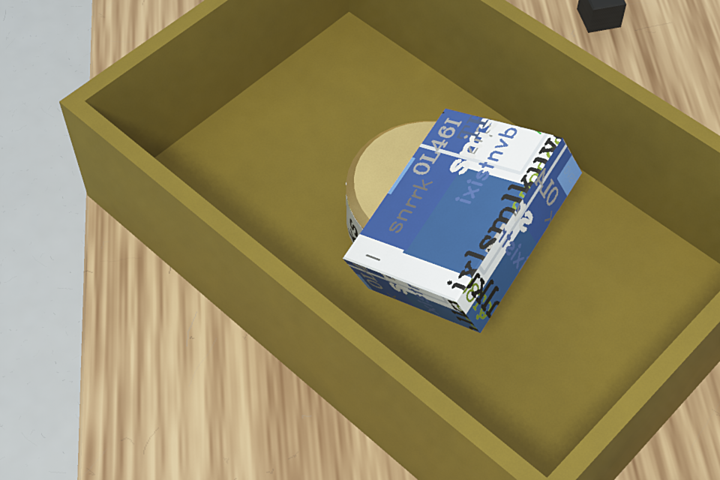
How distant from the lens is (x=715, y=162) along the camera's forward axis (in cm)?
58.0

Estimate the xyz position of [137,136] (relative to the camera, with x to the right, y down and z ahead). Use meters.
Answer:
(-0.116, -0.054, 0.642)

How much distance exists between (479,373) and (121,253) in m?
0.19

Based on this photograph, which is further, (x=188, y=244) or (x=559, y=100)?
(x=559, y=100)

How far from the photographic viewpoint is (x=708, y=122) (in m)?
0.68

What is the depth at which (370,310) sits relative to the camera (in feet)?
2.00

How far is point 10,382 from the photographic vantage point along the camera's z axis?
4.425ft

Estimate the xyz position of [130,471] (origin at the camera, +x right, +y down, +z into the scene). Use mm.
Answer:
(-105, 106, 564)

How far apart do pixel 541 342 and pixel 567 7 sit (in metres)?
0.23

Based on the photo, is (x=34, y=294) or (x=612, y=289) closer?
(x=612, y=289)

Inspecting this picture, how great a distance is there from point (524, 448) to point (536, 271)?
9.8 centimetres

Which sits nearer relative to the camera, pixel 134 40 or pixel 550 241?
pixel 550 241

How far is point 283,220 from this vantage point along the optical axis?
2.104 feet

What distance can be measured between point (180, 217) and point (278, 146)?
0.371 ft

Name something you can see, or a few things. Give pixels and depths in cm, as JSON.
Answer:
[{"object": "cube", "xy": [601, 13], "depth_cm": 71.0}]

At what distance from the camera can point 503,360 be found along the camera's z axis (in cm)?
59.4

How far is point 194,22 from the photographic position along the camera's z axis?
0.62 m

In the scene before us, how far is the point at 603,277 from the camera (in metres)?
0.62
